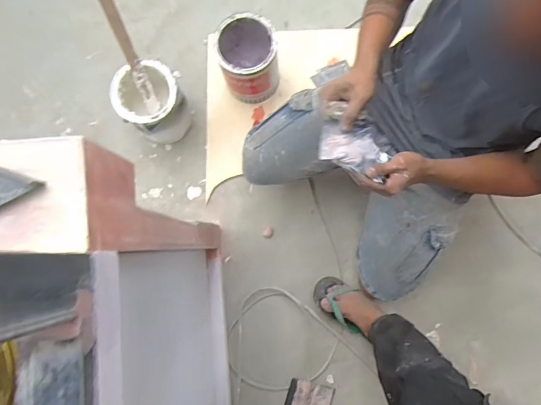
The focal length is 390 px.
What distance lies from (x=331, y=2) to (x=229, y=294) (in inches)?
35.34

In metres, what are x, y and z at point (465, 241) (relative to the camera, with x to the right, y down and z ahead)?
(0.555, 0.111, 1.107)

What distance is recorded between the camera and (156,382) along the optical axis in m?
0.588

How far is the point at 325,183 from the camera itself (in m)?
1.101

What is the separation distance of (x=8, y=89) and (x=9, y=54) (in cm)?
11.5

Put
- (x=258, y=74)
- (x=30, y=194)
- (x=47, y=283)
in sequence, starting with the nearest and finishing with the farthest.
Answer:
(x=47, y=283)
(x=30, y=194)
(x=258, y=74)

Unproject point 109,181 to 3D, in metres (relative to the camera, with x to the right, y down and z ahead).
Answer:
(-0.155, -0.021, 0.377)

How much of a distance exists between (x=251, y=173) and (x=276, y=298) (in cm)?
36.5

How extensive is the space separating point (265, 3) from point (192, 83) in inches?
13.21

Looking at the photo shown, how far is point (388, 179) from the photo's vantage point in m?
0.669

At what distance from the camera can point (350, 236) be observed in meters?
1.098

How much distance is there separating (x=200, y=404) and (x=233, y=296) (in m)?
0.295

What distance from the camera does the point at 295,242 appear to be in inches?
43.41

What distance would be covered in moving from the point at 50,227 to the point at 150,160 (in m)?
0.796

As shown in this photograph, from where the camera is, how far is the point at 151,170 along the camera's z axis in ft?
3.610

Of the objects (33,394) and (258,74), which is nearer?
(33,394)

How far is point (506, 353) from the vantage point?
1102 mm

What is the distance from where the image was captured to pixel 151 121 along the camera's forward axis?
94.8 centimetres

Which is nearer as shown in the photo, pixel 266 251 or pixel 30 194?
pixel 30 194

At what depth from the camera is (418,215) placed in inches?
34.50

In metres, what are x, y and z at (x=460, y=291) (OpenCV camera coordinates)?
(0.538, 0.253, 1.103)

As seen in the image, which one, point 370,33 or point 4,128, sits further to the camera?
point 4,128

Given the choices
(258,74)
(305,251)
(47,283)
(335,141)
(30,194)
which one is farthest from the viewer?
(305,251)
